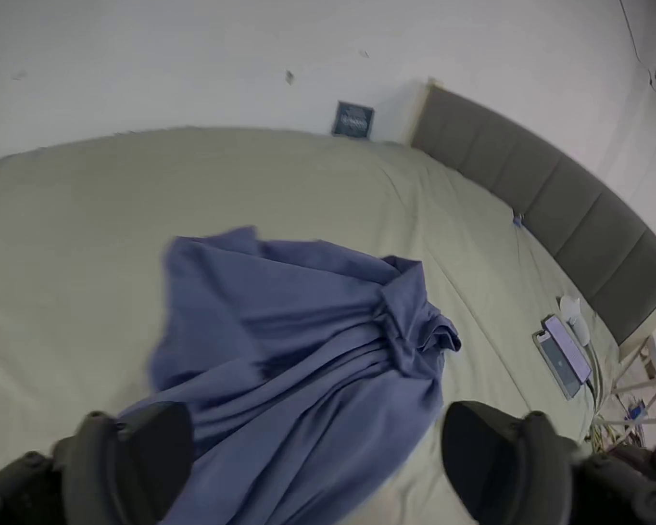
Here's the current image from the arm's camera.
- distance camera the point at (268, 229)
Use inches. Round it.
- 16in.
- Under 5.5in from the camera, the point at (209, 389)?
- No.
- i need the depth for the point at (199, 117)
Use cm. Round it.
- 80cm.
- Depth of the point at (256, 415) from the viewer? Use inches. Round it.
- 8in.
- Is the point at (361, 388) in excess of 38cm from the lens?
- No.
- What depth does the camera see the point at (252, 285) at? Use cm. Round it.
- 30cm.
